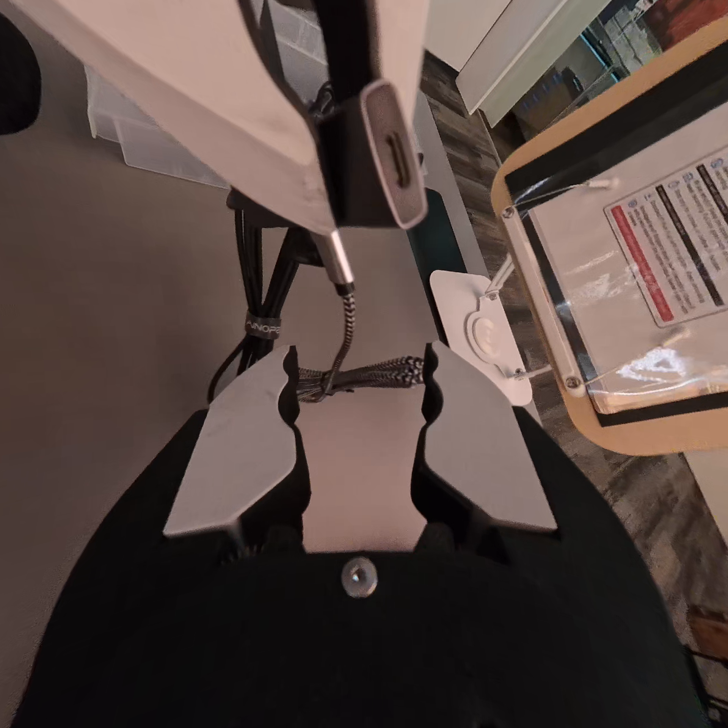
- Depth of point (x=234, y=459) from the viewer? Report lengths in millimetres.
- roughly 75 mm
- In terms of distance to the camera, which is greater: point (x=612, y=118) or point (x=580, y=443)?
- point (x=580, y=443)
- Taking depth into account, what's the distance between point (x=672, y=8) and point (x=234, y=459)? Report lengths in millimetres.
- roughly 4361 mm
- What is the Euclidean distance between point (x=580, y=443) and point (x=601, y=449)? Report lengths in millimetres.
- roughly 271 mm
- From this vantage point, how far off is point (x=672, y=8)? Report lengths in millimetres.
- roughly 2379 mm
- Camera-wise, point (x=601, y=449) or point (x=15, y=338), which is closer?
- point (x=15, y=338)
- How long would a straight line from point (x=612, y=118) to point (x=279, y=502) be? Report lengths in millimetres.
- roughly 436 mm
